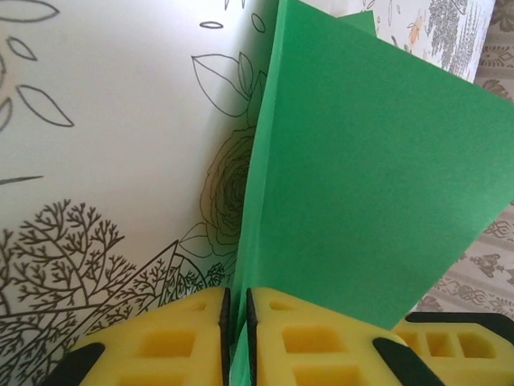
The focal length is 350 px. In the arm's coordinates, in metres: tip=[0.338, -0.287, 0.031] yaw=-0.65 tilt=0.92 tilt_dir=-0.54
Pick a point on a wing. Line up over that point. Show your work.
Wing: at (365, 164)
Going straight down, the gripper lands at: (196, 280)
Error right in the image ≈ 0.034 m
Error up in the image ≈ 0.032 m
Image right, in the arm's axes = (cos(yaw), sin(yaw)) = (cos(-0.65), sin(-0.65)) = (0.796, -0.605)
Image up, in the arm's axes = (-sin(yaw), cos(yaw)) = (0.605, 0.796)
Move = error right * image right + error up * image up = 0.034 * (0.796, -0.605) + 0.032 * (0.605, 0.796) = (0.046, 0.005) m
New position = tip + move = (0.338, -0.287) + (0.046, 0.005) = (0.384, -0.282) m
Distance to move = sqrt(0.046^2 + 0.005^2) = 0.046 m
Lined up to begin with (within 0.02 m)? 0.046 >= 0.02, so no
